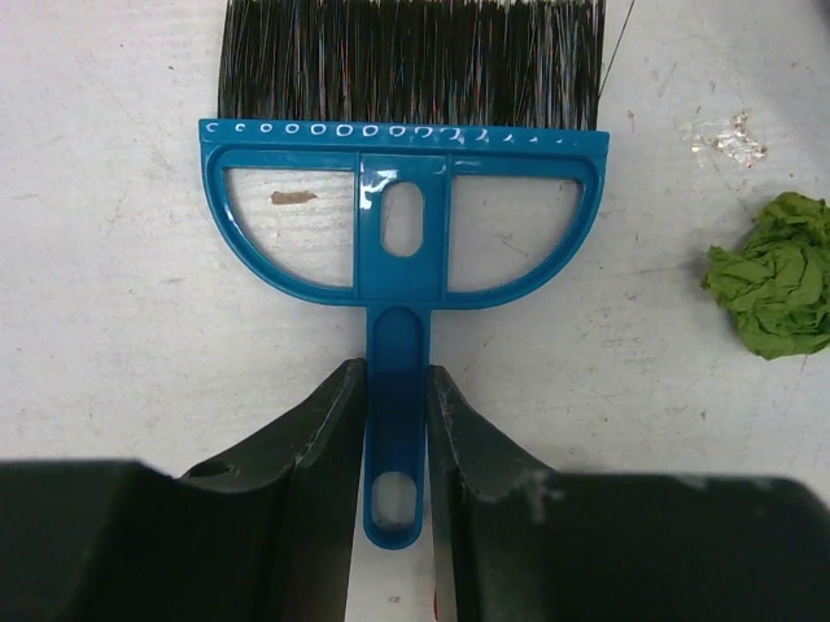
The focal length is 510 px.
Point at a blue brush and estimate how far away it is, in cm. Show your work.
Location: (398, 290)
Edge pixels: (394, 547), (404, 124)
Size in the image = sqrt((404 - 394)**2 + (547 - 124)**2) = 423 px
Actual size ~ 12.7 cm
Depth = focal length * actual size / size in the image = 510 * 12.7 / 423 = 15.3 cm
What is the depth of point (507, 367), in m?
0.152
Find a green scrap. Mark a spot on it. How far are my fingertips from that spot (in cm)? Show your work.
Where the fingertips would meet: pixel (395, 375), depth ~ 14.9 cm
Green scrap: pixel (773, 284), depth ~ 12.6 cm
Forward = object depth - fingertip depth = 12.6 - 14.9 = -2.3 cm
Right of the fingertips ~ 9.5 cm
Down from the fingertips ~ -2.5 cm
Straight-line distance = sqrt(forward**2 + right**2 + down**2) = sqrt((-2.3)**2 + 9.5**2 + (-2.5)**2) = 10.1 cm
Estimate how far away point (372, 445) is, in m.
0.153
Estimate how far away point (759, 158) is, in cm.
14.0
